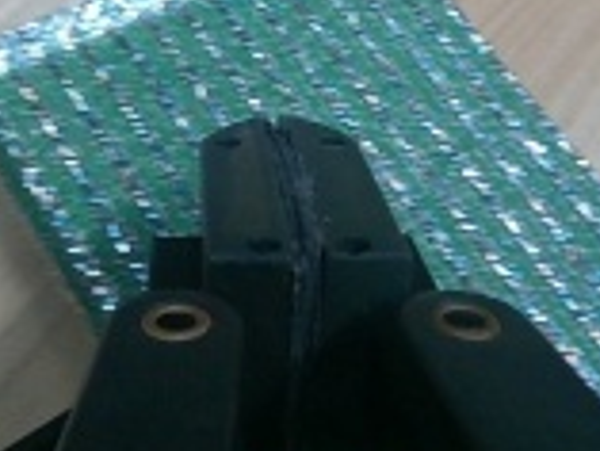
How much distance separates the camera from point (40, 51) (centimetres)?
Point (40, 51) is at a depth of 13 cm.
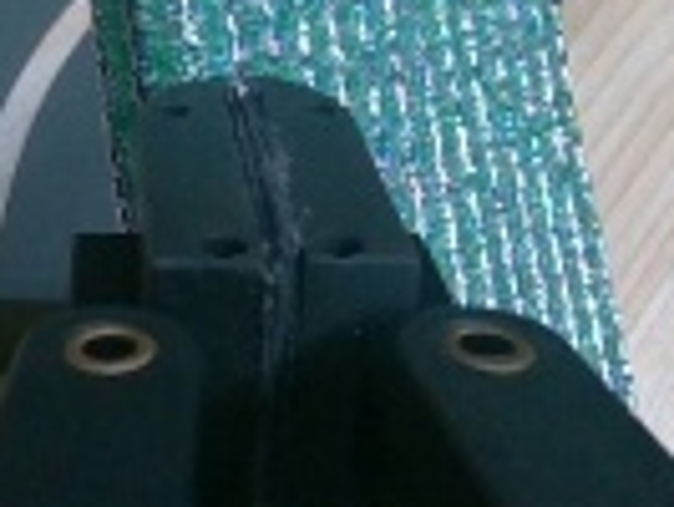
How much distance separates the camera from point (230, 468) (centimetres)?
Point (230, 468) is at a depth of 9 cm.
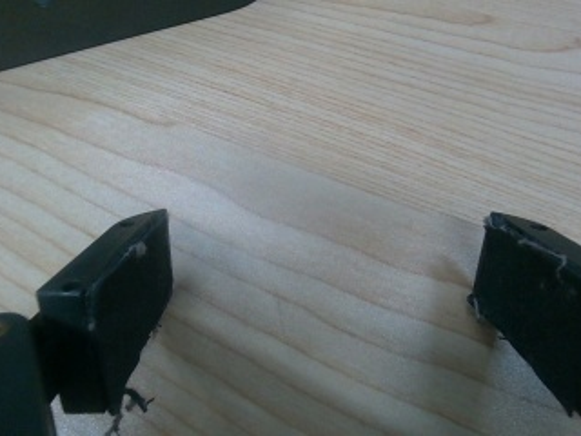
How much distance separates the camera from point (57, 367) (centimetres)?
Point (57, 367) is at a depth of 6 cm.
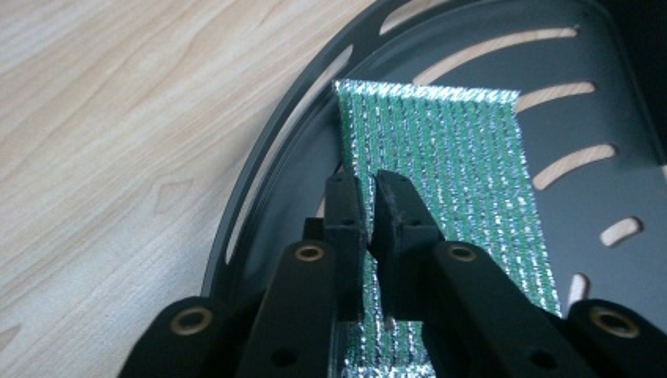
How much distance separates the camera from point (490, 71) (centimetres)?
Point (490, 71) is at a depth of 19 cm.
